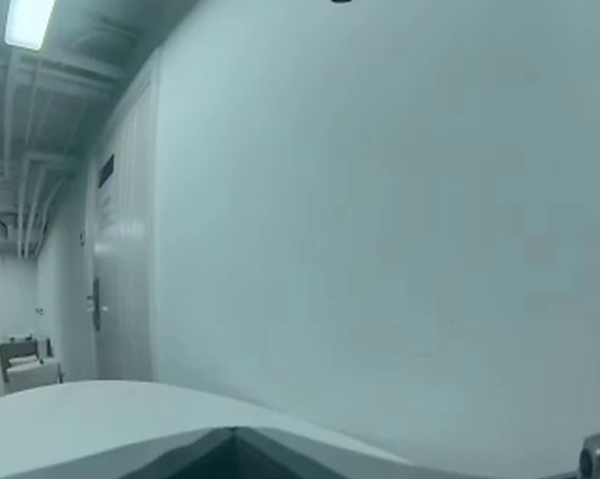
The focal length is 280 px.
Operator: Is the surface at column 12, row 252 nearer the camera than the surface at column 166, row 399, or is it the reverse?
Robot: the surface at column 166, row 399
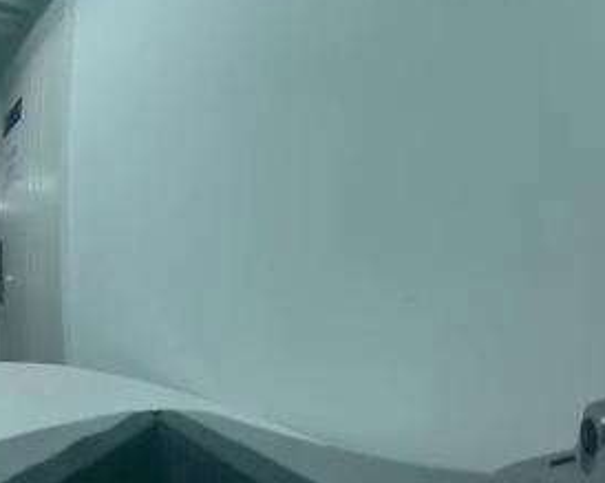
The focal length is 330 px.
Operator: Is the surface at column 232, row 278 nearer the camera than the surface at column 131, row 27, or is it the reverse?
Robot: the surface at column 232, row 278
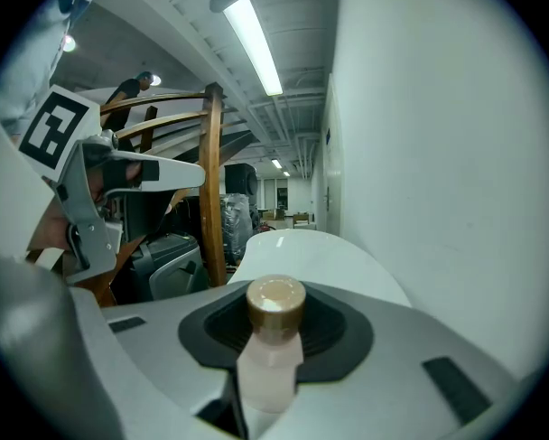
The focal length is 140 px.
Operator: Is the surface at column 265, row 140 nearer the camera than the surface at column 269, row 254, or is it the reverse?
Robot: the surface at column 269, row 254
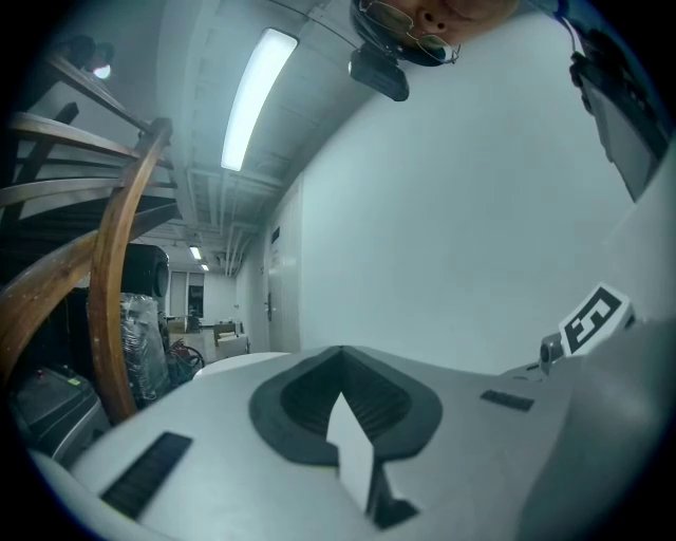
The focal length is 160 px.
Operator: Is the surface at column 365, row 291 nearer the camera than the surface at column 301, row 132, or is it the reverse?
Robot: the surface at column 365, row 291
